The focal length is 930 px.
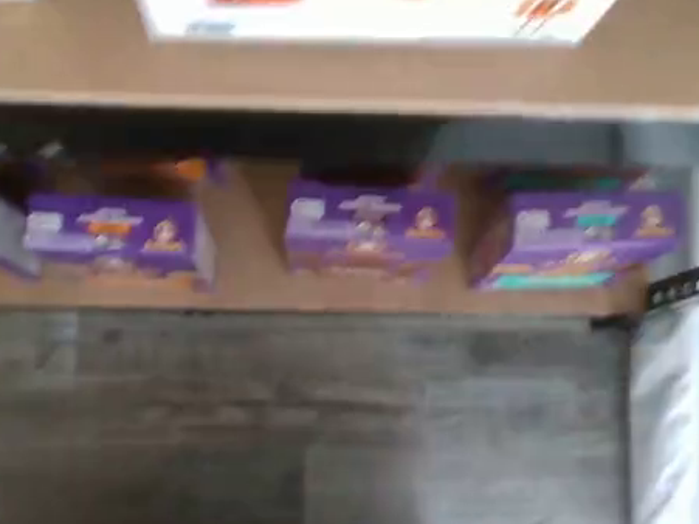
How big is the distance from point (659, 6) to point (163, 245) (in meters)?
0.500

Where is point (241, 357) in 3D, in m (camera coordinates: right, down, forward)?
(-0.117, 0.103, 1.003)

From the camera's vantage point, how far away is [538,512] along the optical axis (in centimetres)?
99.2

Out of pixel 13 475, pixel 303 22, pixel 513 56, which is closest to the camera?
pixel 303 22

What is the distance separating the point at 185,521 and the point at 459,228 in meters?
0.418

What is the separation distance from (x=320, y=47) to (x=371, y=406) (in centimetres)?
73.1

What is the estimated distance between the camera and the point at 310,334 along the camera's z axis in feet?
3.315

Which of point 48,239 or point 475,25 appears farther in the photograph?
point 48,239

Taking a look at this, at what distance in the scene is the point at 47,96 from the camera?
30.4 cm

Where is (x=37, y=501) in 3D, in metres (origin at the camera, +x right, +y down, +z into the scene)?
(-0.326, 0.250, 0.970)

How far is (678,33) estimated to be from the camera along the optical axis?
0.315 meters

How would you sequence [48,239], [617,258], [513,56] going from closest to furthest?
[513,56], [48,239], [617,258]

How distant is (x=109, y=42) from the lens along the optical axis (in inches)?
11.99

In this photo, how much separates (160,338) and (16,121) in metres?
0.688

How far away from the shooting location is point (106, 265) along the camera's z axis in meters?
0.800

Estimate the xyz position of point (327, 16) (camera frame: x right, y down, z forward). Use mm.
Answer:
(-7, -75, 285)

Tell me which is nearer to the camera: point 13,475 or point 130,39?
point 130,39

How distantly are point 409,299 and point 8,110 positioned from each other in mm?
657

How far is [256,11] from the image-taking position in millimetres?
281

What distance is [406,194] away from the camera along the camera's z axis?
29.78 inches

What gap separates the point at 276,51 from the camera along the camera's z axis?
1.005 feet

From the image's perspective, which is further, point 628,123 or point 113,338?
point 113,338

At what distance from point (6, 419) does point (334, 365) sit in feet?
1.154
